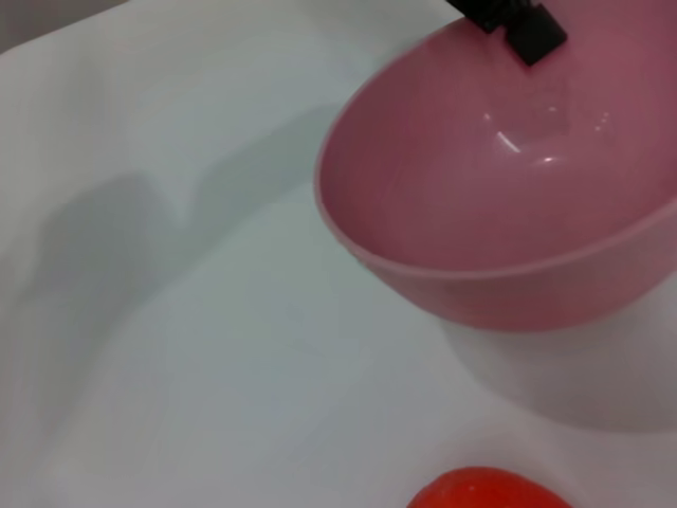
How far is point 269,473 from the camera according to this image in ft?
0.871

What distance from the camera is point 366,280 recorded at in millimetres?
314

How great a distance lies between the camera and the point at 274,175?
1.275 feet

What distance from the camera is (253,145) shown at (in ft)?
1.366

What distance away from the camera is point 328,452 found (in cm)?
26.5

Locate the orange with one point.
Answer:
(489, 488)

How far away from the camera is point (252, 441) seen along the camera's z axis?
276 millimetres

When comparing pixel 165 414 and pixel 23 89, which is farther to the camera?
pixel 23 89

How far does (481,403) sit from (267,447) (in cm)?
9.2

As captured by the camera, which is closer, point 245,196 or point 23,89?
point 245,196

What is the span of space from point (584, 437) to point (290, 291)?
15.1cm

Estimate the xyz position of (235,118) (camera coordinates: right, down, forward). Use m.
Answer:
(-0.076, -0.095, 0.443)

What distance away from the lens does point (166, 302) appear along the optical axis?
0.341m

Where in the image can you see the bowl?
(497, 202)

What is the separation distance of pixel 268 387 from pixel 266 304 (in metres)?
0.048

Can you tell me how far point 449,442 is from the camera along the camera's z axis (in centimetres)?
25.5

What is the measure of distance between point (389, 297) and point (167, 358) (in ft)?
0.373

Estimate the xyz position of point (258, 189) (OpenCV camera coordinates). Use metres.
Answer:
(-0.052, -0.039, 0.383)

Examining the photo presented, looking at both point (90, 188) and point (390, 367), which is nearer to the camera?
point (390, 367)
